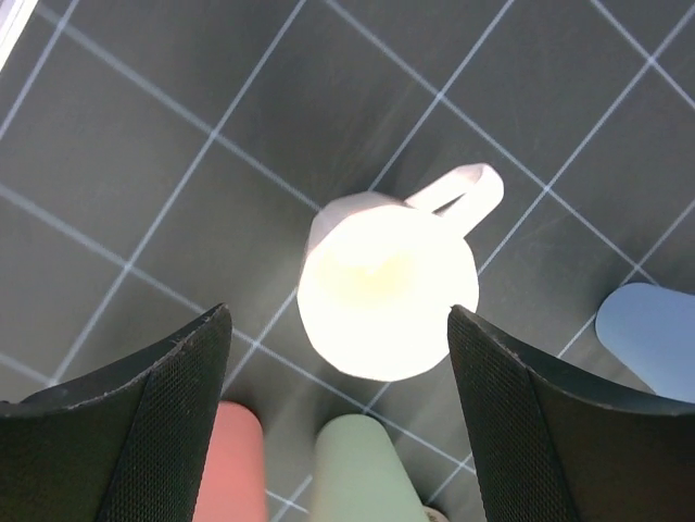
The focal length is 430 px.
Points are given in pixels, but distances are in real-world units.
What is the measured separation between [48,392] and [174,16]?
0.825 feet

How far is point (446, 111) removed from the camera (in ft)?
0.935

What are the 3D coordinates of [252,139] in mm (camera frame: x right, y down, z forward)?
(-62, -80, 277)

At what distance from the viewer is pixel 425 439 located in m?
0.353

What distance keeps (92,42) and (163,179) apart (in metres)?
0.088

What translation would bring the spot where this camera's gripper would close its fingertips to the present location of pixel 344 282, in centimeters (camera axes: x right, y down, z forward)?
(0.2, -1.0, 4.4)

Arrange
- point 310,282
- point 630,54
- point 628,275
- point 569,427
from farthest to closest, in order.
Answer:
point 628,275 → point 630,54 → point 310,282 → point 569,427

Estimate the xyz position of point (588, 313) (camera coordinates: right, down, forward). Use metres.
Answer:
(0.191, 0.040, 0.338)

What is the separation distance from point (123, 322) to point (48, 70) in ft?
0.545

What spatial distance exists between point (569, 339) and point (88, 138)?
378mm

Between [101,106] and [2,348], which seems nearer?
[101,106]

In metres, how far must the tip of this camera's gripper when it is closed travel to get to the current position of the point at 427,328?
0.065

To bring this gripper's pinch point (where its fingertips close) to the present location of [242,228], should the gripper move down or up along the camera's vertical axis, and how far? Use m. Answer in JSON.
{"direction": "up", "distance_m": 0.042}

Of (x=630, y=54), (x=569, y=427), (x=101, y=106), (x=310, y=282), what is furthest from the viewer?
(x=630, y=54)

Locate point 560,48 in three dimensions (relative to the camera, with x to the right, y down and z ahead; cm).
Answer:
(14.2, -14.4, 28.2)

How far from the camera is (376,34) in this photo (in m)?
0.268

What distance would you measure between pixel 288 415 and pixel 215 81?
24.6 cm

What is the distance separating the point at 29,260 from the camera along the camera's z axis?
0.926 ft

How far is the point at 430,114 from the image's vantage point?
0.933 ft

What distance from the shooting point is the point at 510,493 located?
94 millimetres

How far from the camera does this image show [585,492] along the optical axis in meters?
0.067

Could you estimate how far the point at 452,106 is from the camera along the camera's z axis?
0.284 m

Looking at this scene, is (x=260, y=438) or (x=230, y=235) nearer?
(x=230, y=235)

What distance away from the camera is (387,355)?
0.200 m

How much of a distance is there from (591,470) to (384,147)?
249 millimetres

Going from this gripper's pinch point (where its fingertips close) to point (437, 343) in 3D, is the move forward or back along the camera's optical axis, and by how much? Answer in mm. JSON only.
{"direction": "forward", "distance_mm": 51}

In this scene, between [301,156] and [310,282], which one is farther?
[301,156]
